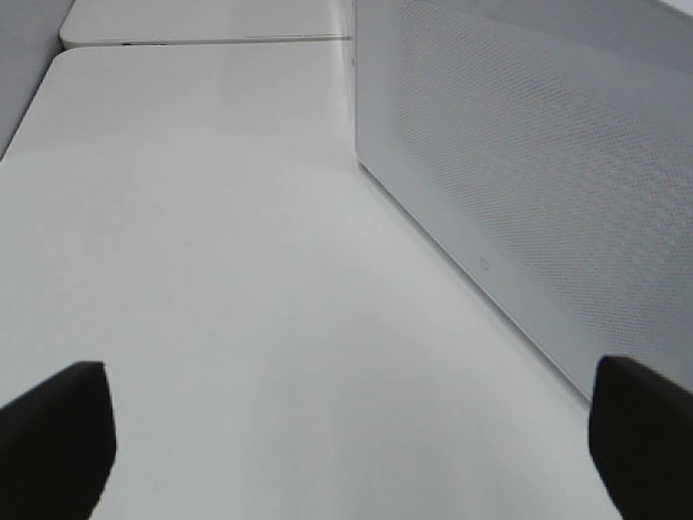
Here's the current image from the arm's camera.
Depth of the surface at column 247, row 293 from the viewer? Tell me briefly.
452mm.
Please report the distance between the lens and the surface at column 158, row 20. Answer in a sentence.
Its depth is about 708mm.
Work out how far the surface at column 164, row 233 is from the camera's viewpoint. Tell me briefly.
Looks like 493mm.
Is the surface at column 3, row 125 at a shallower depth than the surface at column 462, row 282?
no
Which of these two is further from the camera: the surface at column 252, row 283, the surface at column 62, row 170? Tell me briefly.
The surface at column 62, row 170.
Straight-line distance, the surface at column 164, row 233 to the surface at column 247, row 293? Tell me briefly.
Best guess: 97mm.
